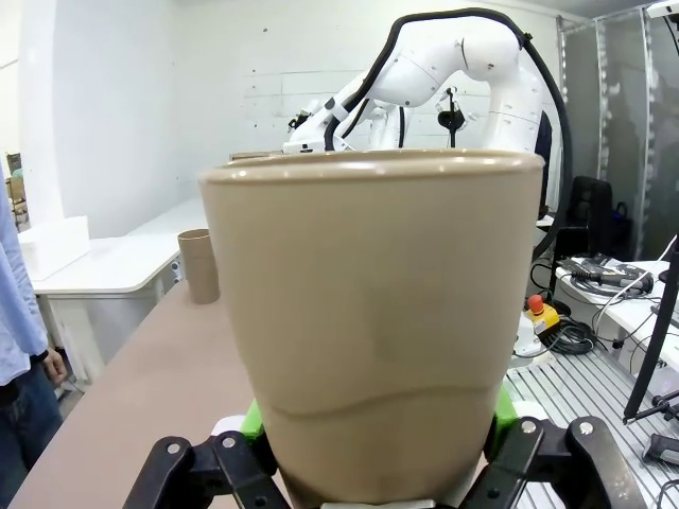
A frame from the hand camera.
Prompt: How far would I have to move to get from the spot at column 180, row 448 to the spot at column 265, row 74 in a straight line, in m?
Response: I'd say 3.48 meters.

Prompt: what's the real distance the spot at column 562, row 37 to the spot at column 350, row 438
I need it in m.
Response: About 4.41 meters apart.

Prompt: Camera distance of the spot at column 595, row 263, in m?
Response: 1.04 meters or so.

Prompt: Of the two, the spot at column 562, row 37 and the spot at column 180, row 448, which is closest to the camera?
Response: The nearer one is the spot at column 180, row 448.

